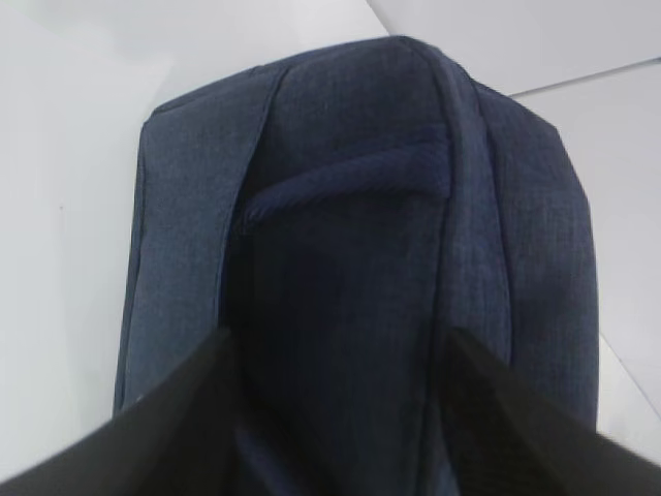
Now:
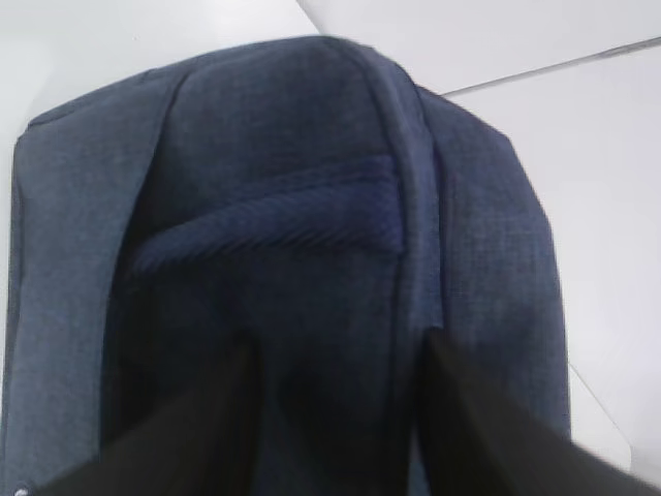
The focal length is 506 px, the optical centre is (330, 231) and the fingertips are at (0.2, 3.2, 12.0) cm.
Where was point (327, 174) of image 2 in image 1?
[396, 138]
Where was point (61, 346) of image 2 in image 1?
[183, 279]
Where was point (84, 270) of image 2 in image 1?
[203, 220]
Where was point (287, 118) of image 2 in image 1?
[368, 99]
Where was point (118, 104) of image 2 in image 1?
[232, 93]
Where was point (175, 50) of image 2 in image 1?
[264, 51]
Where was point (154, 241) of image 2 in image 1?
[261, 195]
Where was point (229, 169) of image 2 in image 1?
[321, 140]
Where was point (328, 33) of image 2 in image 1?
[398, 35]
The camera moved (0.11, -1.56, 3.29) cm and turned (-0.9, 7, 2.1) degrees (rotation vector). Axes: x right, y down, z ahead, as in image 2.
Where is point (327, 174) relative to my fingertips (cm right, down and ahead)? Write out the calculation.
Same point in image 1: (396, 138)
Lens distortion: small
Without the rotation = (396, 138) rotated by (0.9, -7, -2.1) degrees = (330, 129)
Shift in y = 129 − 174 = -45 px
Pixels from centre = 129 − 231 = -102 px
Depth = (focal length × move down − pixels from centre × move ahead) ÷ shift = (506 × (-1.56) − (-102) × 3.29) ÷ (-45) = (-789.36 − (-335.58)) ÷ (-45) = -453.78 ÷ (-45) = 10.1 cm
Right of the camera = (x − centre x) × depth ÷ focal length = (327 − 330) × 10.1 ÷ 506 = -0.1 cm
Down from the camera = (y − centre y) × depth ÷ focal length = (174 − 231) × 10.1 ÷ 506 = -1.1 cm
From the fingertips = (right, down, depth) − fingertips = (-0.1, -1.1, 10.1) − (0.2, 3.2, 12.0) = (-0.3, -4.3, -1.9) cm
If I closed now, would that point be between the fingertips? no
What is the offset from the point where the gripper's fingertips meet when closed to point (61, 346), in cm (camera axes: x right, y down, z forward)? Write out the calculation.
Same point in image 1: (183, 279)
Lens distortion: small
Without the rotation = (183, 279) rotated by (0.9, -7, -2.1) degrees = (115, 280)
Shift in y = 280 − 346 = -66 px
Pixels from centre = 280 − 231 = 49 px
Depth = (focal length × move down − pixels from centre × move ahead) ÷ shift = (506 × (-1.56) − 49 × 3.29) ÷ (-66) = (-789.36 − 161.21) ÷ (-66) = -950.57 ÷ (-66) = 14.4 cm
Right of the camera = (x − centre x) × depth ÷ focal length = (61 − 330) × 14.4 ÷ 506 = -7.7 cm
Down from the camera = (y − centre y) × depth ÷ focal length = (346 − 231) × 14.4 ÷ 506 = 3.3 cm
From the fingertips = (right, down, depth) − fingertips = (-7.7, 3.3, 14.4) − (0.2, 3.2, 12.0) = (-7.9, 0.1, 2.4) cm
If I closed now, would that point be between the fingertips? no
